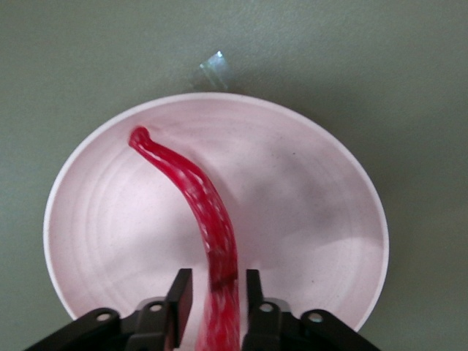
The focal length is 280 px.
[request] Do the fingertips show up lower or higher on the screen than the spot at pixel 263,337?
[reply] Higher
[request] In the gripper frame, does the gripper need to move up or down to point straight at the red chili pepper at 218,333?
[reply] down
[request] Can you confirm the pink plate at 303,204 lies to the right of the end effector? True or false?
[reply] True
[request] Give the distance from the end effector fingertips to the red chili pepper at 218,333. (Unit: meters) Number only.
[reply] 0.034
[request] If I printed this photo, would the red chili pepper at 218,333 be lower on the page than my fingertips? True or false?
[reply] True
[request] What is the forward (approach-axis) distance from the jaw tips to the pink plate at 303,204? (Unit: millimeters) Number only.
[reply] 14
